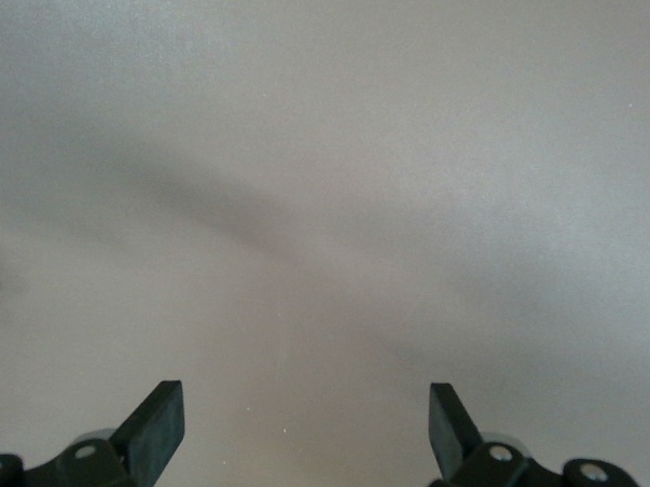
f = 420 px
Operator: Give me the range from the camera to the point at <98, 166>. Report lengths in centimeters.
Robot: 27.7
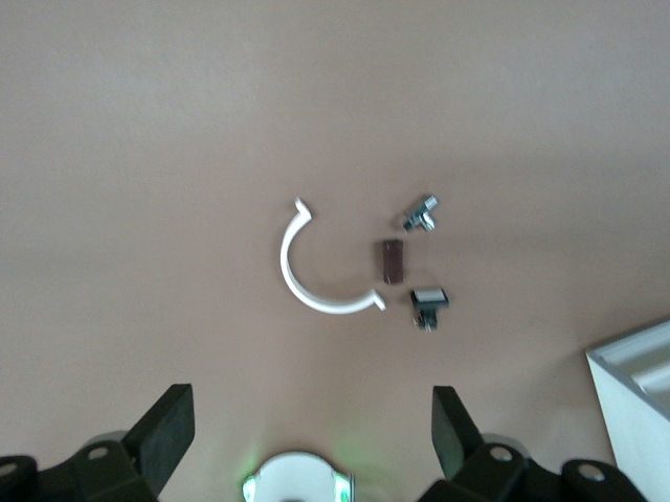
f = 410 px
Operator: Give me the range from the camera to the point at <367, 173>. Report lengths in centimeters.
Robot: 55.7
